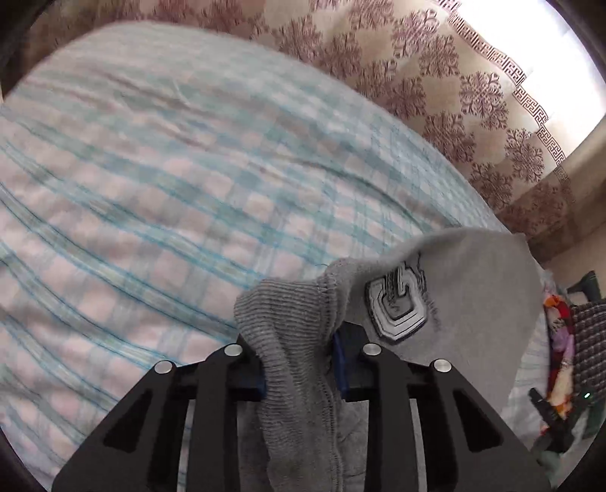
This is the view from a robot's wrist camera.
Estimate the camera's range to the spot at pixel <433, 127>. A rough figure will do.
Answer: Roughly 49 centimeters.
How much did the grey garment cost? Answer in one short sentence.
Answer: The photo can't tell us what the grey garment cost.
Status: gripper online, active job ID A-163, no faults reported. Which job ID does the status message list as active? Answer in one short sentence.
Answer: The active job ID is A-163.
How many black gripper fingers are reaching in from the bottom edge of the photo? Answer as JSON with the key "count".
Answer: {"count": 2}
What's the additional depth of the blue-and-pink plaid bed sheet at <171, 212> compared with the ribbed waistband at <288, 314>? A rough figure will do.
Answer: Roughly 4 centimeters.
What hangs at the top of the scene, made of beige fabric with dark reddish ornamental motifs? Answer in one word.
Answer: Curtain
